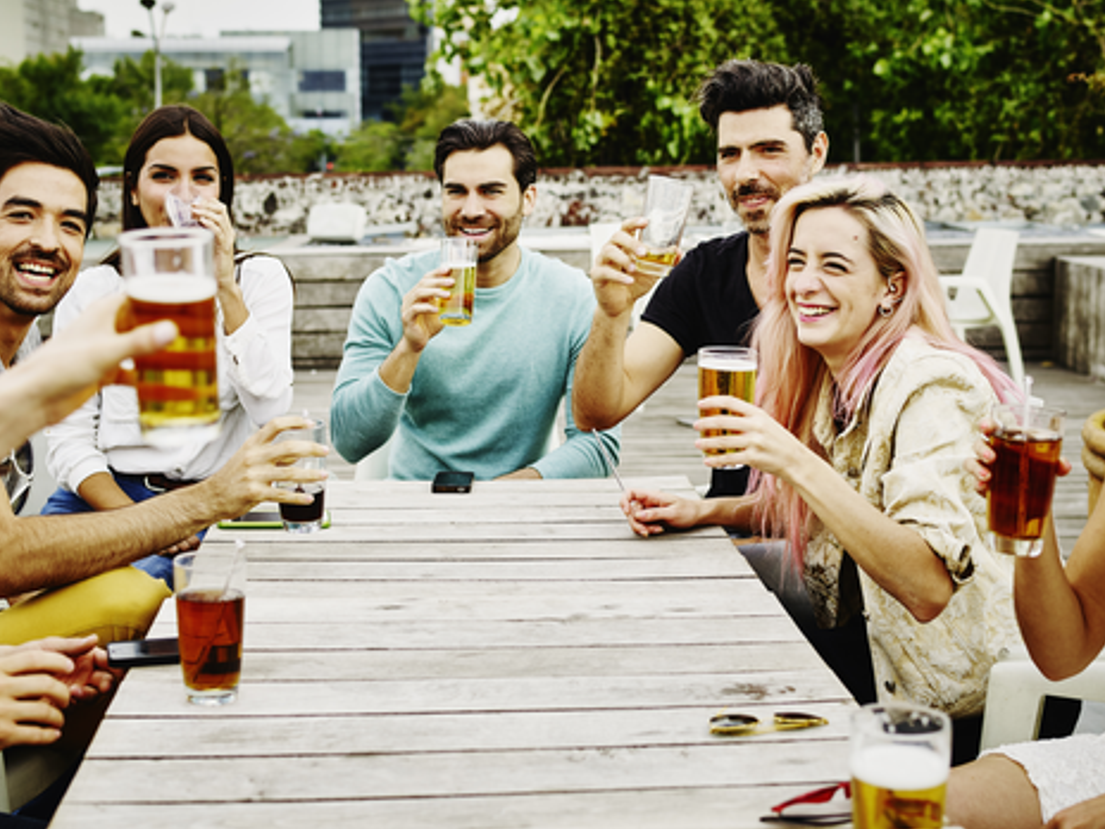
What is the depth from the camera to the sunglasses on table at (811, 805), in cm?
118.7
